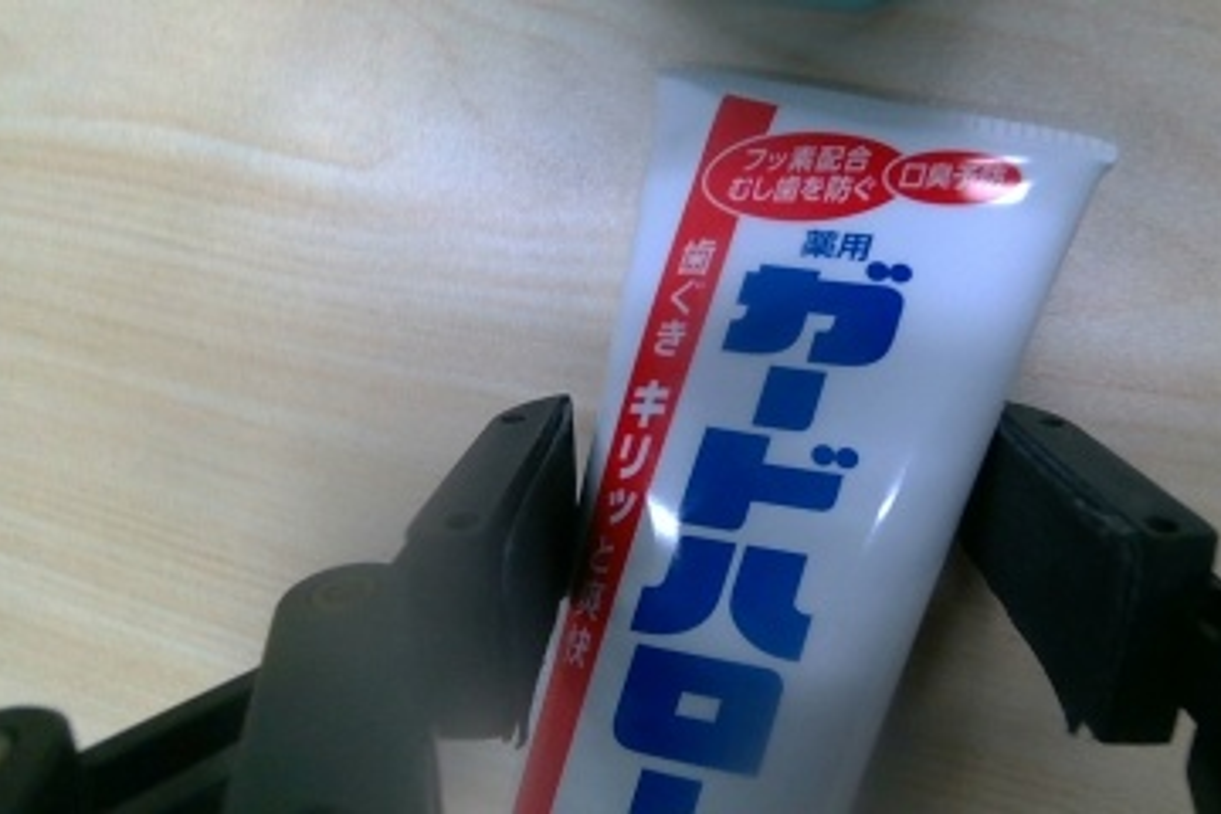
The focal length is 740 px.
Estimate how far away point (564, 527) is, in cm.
8.7
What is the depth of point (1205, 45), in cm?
10.0
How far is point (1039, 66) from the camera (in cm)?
10.3
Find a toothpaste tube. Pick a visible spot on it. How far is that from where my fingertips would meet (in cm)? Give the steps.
Where the fingertips would meet: at (766, 449), depth ~ 11.2 cm
Toothpaste tube: at (856, 228), depth ~ 7.6 cm
Forward = object depth - fingertip depth = 7.6 - 11.2 = -3.6 cm
Right of the fingertips ~ 0.7 cm
Down from the fingertips ~ -2.5 cm
Distance = sqrt(forward**2 + right**2 + down**2) = sqrt((-3.6)**2 + 0.7**2 + (-2.5)**2) = 4.4 cm
